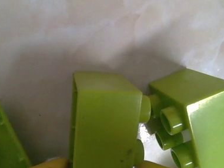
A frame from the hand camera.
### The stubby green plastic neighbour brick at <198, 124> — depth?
Roughly 7.4 cm from the viewpoint.

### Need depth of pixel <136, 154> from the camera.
I'd estimate 7.8 cm.

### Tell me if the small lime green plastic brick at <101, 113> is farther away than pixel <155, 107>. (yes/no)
no

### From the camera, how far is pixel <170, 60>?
It's roughly 10.1 cm from the lens.

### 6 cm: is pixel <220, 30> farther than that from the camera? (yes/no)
yes

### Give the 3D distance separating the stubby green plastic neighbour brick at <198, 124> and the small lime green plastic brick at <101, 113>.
I get 3.2 cm.

